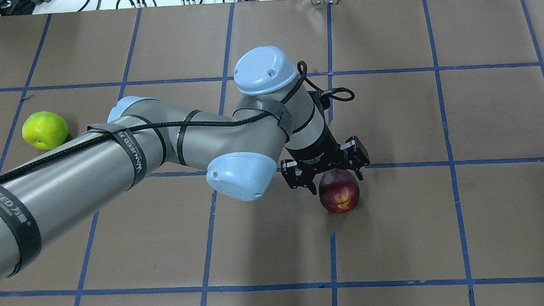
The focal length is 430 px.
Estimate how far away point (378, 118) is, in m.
0.93
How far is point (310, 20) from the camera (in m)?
1.05
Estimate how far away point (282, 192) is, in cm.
86.8
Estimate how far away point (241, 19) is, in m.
1.07
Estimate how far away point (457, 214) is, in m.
0.83
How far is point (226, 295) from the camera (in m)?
0.79
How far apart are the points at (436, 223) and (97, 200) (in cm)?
60.5
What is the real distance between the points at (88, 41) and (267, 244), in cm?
71.1
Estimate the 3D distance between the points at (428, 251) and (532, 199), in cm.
23.3
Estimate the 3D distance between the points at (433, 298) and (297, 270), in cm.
25.4
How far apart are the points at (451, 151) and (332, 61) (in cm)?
34.3
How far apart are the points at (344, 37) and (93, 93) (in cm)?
60.4
